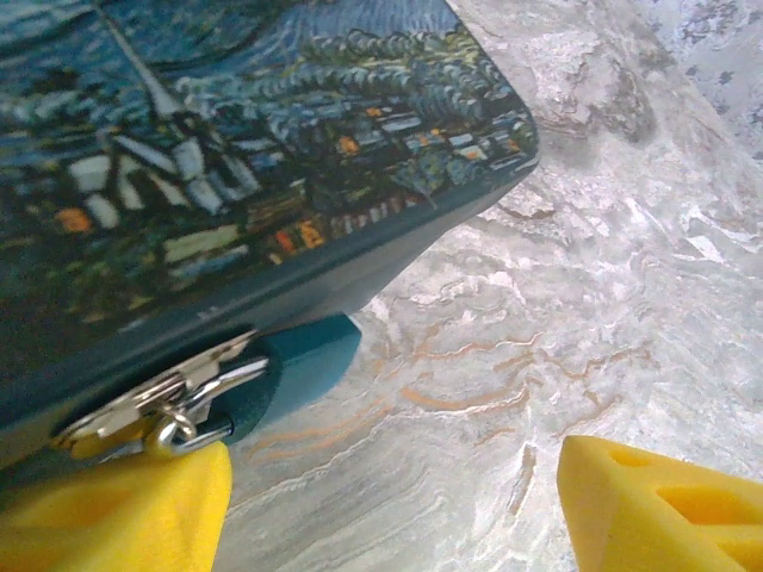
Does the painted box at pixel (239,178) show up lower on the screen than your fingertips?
No.
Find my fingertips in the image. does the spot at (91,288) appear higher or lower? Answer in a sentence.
The spot at (91,288) is higher in the image.
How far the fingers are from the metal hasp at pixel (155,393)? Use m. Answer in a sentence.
The separation between the fingertips and the metal hasp at pixel (155,393) measures 0.050 meters.
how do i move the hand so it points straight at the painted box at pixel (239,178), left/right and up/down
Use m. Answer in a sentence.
The alignment correction needed for the painted box at pixel (239,178) in the tool frame is 0.019 meters to the left and 0.059 meters up.
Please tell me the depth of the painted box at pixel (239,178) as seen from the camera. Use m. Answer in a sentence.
The painted box at pixel (239,178) is at a depth of 0.057 meters.
